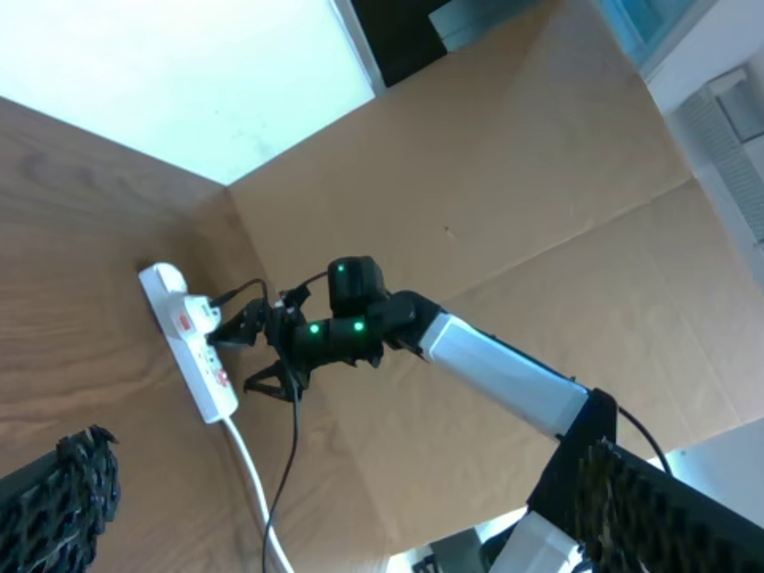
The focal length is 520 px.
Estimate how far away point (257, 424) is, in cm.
74.8
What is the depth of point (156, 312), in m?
0.63
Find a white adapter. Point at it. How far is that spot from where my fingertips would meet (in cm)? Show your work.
Where the fingertips would meet: pixel (343, 469), depth: about 9.5 cm
White adapter: pixel (188, 317), depth: about 61.0 cm
Forward = object depth - fingertip depth = 61.0 - 9.5 = 51.5 cm
Right of the fingertips: about -18.8 cm
Down from the fingertips: about 0.3 cm
Straight-line distance = sqrt(forward^2 + right^2 + down^2) = sqrt(51.5^2 + (-18.8)^2 + 0.3^2) = 54.8 cm
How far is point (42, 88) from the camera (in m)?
0.58
